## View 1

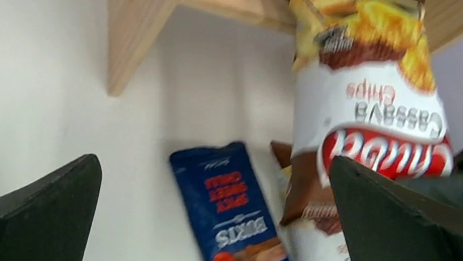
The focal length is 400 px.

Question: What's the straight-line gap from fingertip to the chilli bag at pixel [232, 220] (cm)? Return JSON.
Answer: {"estimate_cm": 38.8}

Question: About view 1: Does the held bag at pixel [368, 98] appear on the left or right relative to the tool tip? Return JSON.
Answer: {"estimate": "right"}

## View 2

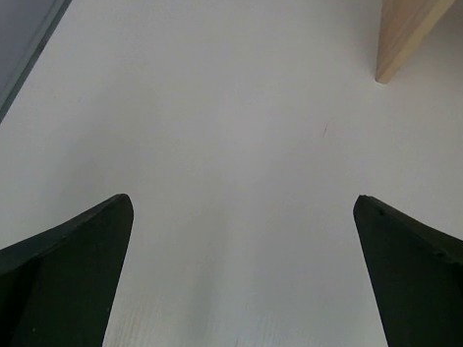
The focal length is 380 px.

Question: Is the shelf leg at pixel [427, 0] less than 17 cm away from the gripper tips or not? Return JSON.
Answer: {"estimate": false}

